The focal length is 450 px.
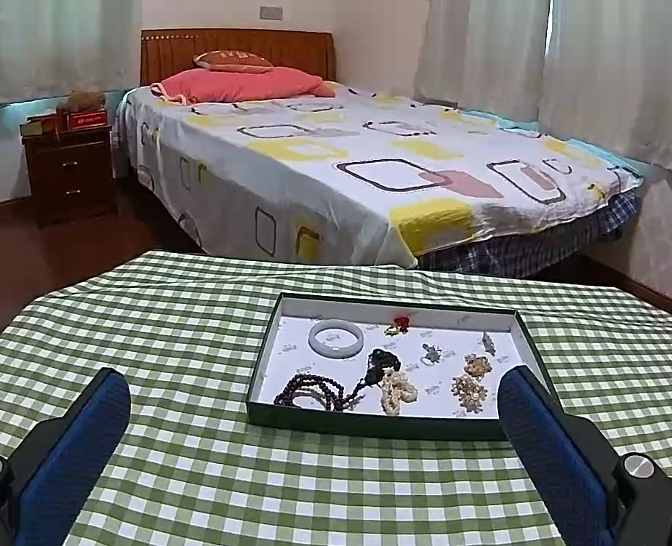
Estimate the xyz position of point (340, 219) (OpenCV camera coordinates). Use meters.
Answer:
(0.008, -0.104, 0.869)

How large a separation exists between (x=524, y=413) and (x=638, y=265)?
6.625 feet

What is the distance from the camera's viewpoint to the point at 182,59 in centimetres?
226.2

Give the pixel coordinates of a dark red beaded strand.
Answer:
(319, 384)

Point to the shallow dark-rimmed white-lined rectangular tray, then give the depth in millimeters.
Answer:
(392, 427), 416 millimeters

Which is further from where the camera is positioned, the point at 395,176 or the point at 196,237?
the point at 196,237

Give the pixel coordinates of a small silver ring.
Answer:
(432,353)

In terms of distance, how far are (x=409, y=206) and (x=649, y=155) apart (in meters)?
1.35

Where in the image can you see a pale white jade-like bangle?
[335, 336]

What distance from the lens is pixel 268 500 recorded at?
352mm

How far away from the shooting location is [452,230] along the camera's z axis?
85.9cm

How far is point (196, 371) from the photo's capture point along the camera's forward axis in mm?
491

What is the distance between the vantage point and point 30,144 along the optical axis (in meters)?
1.68

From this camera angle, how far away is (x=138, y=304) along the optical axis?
0.59 meters

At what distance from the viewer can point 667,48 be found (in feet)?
4.00

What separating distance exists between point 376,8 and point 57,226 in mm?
2266

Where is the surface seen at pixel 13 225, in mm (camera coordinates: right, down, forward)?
(-1682, -229, 1896)

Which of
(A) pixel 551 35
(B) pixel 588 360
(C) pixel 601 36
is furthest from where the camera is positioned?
(A) pixel 551 35

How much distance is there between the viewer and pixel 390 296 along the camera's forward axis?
685mm

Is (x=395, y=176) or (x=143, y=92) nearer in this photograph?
(x=395, y=176)

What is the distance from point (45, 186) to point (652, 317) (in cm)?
234.1
